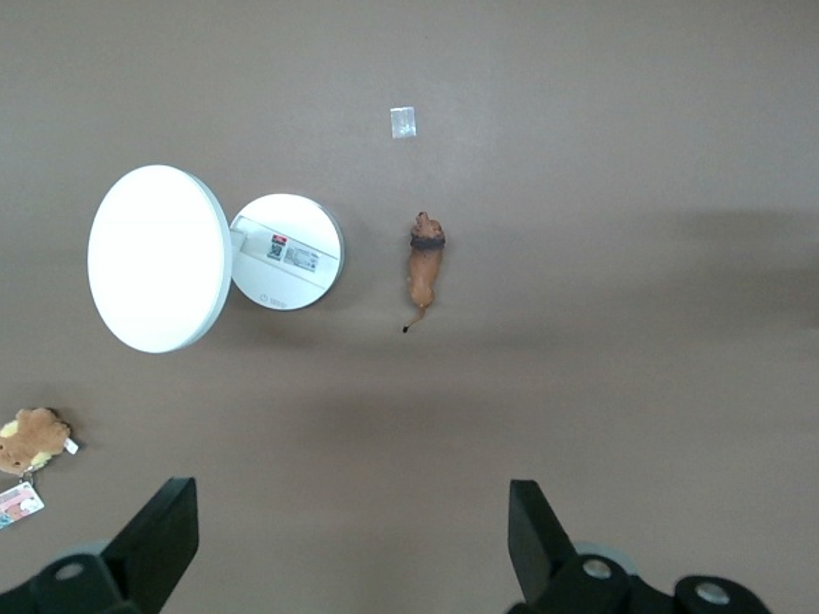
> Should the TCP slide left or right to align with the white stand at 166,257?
Left.
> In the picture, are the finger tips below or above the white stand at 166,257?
Below.
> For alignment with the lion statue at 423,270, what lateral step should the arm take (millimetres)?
Right: 43 mm.
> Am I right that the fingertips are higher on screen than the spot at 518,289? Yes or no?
No.
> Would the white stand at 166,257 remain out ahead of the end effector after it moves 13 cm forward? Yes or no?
Yes.
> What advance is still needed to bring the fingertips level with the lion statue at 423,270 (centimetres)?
Approximately 36.0 cm.
